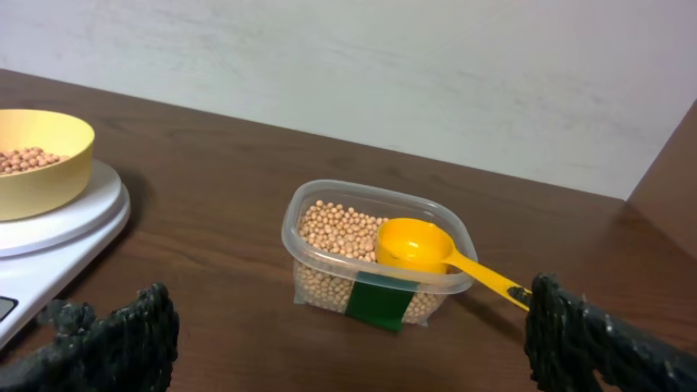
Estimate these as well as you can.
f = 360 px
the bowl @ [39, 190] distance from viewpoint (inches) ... 9.9
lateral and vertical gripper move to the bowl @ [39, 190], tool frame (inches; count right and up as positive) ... (-8.7, -1.2)
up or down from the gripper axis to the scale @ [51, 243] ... down
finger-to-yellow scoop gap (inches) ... 8.4
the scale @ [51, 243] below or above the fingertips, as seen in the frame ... above
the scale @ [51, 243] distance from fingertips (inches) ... 10.8
